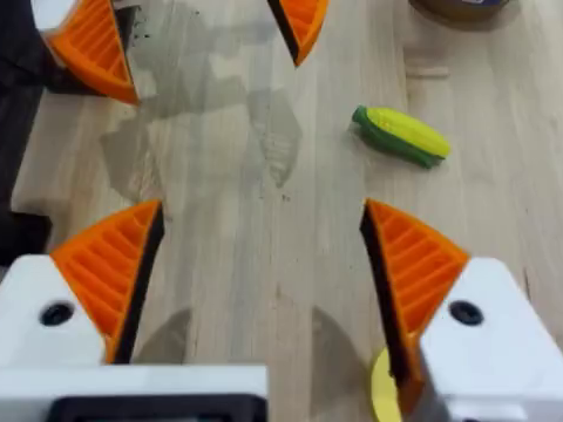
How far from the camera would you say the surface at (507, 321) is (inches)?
5.0 in
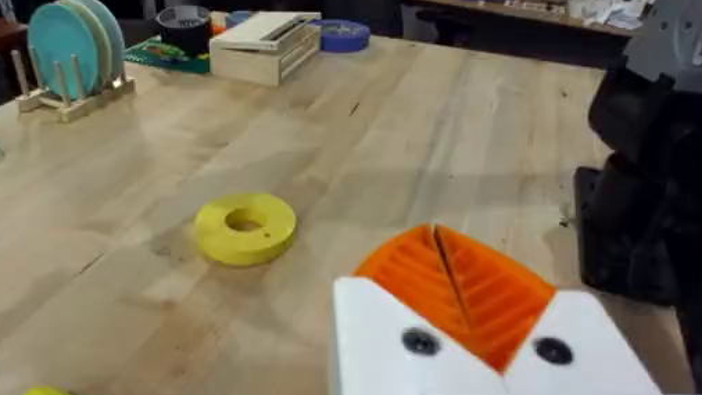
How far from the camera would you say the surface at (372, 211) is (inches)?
19.6 in
